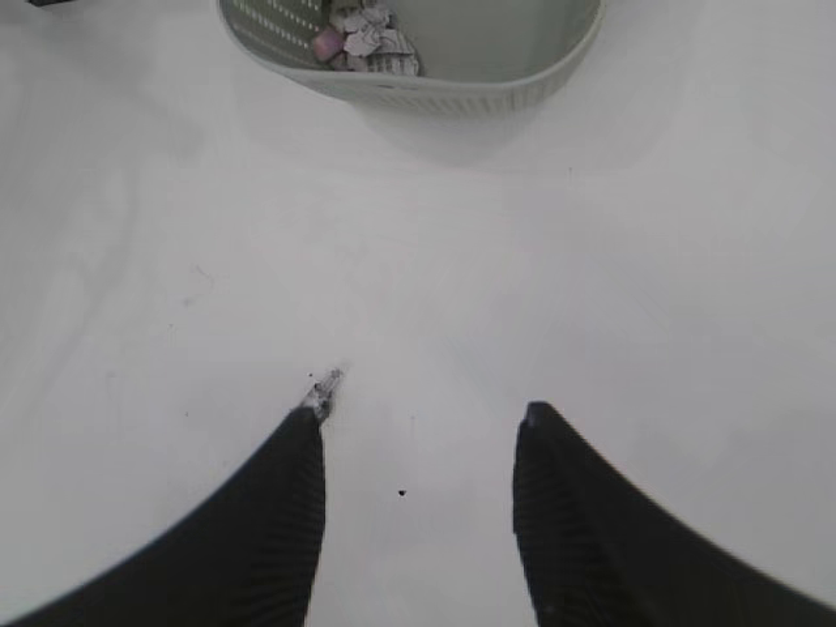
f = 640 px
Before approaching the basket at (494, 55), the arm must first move 0.04 metres to the right and 0.05 metres up.
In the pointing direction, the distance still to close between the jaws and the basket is 0.24 metres.
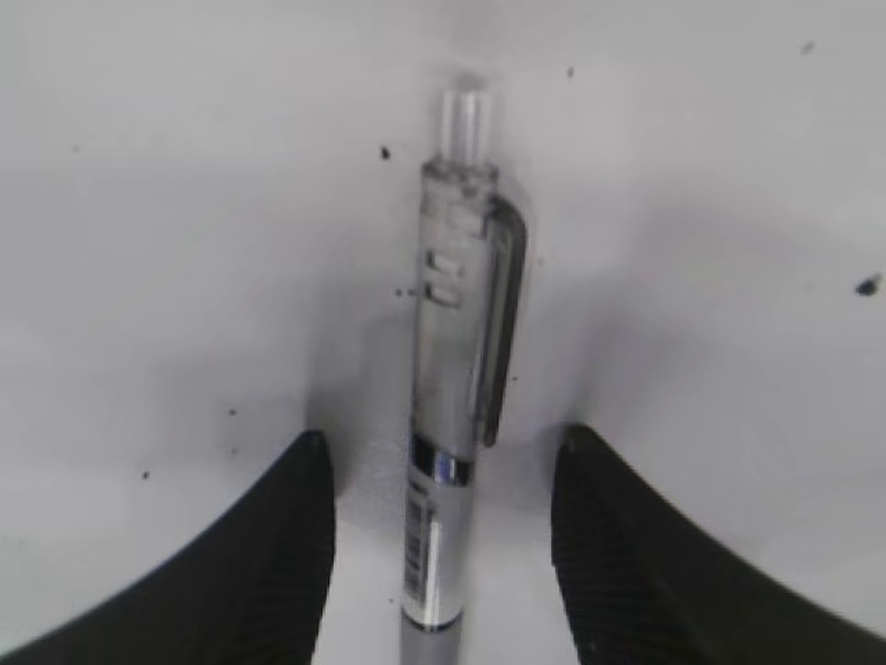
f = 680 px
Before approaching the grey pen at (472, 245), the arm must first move 0.00 metres to the right and 0.04 metres up.
